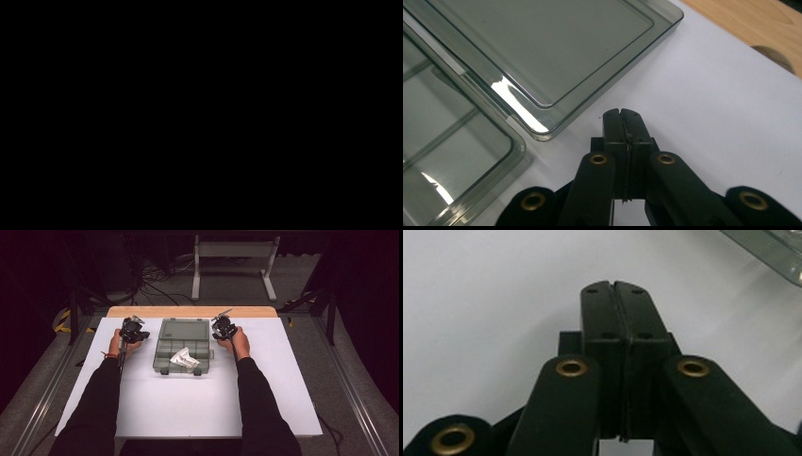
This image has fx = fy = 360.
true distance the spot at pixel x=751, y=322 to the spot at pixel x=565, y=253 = 7.1 centimeters.
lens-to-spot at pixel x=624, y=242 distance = 13.5 centimeters.
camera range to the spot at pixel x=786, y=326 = 12.1 centimeters.
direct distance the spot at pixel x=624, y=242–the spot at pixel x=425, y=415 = 9.3 centimeters.
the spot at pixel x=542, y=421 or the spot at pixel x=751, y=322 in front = The spot at pixel x=542, y=421.
